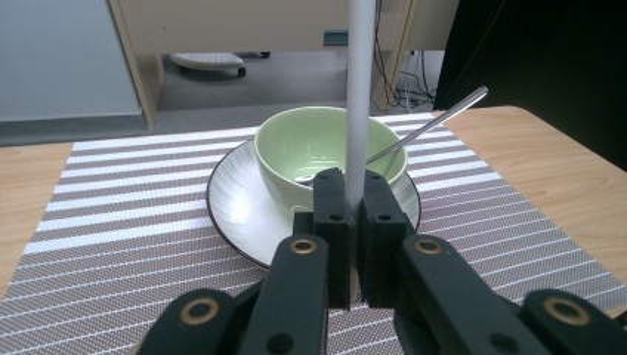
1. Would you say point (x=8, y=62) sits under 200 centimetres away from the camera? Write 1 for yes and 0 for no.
1
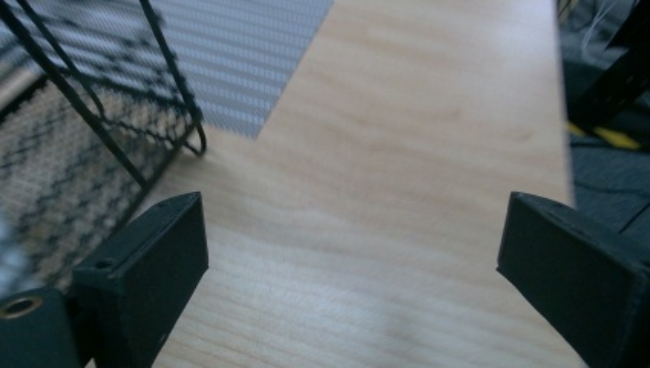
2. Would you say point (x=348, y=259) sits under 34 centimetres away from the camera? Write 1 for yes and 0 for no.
1
